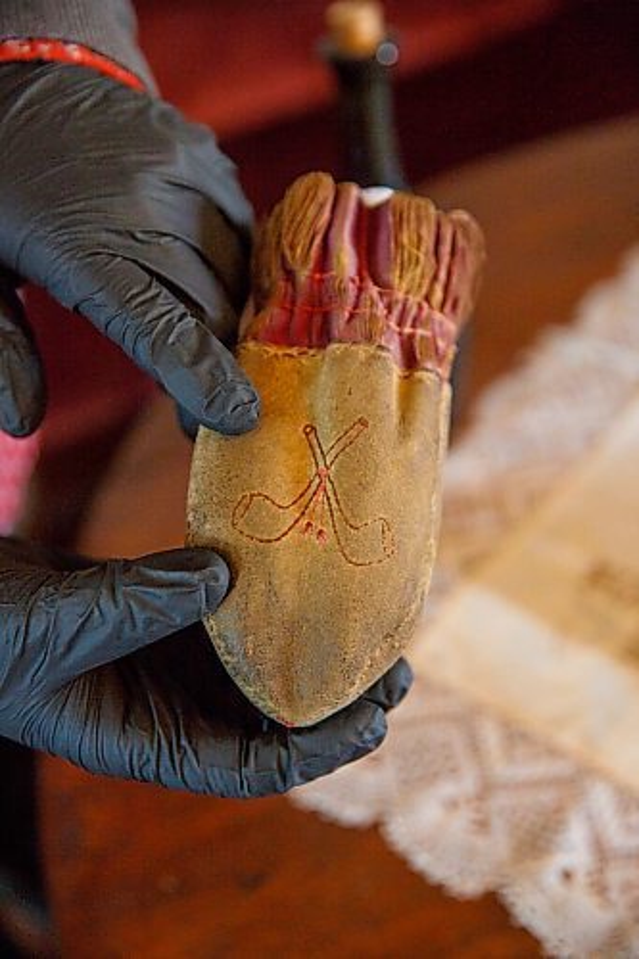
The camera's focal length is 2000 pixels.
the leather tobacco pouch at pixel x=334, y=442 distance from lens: 63.3 cm
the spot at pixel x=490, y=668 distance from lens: 85.7 cm
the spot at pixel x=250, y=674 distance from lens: 62.4 cm
